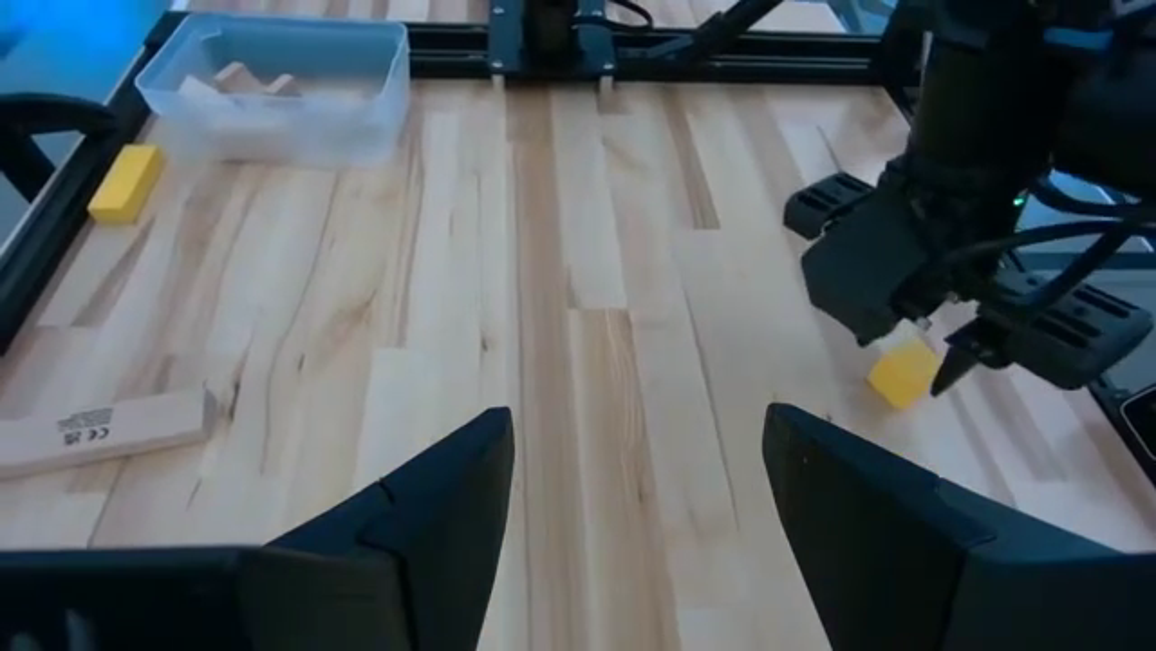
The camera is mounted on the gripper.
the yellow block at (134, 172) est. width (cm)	3.3
